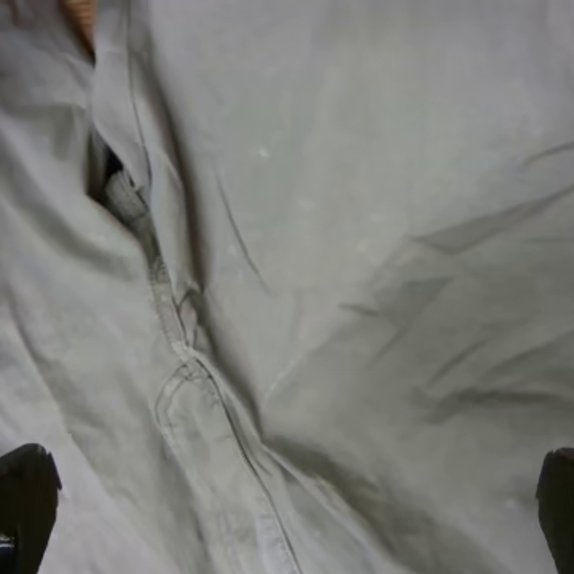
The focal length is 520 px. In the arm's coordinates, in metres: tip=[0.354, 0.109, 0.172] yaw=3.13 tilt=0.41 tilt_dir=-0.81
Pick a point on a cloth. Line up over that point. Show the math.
Cloth: pixel (303, 254)
Where the gripper would land: (400, 306)
Gap right in the picture ≈ -0.052 m
Gap up in the picture ≈ 0.025 m
Picture right, in the arm's axes = (cos(yaw), sin(yaw)) = (cos(3.13), sin(3.13)) = (-1.000, 0.012)
Picture up, in the arm's axes = (-sin(yaw), cos(yaw)) = (-0.012, -1.000)
Move = gap right × picture right + gap up × picture up = -0.052 × (-1.000, 0.012) + 0.025 × (-0.012, -1.000) = (0.052, -0.026) m
Goal = tip + move = (0.354, 0.109) + (0.052, -0.026) = (0.406, 0.083) m
Distance to move = √(0.052² + (-0.026)²) = 0.058 m
Lined up to begin with (within 0.02 m)? 0.058 ≥ 0.02, so no
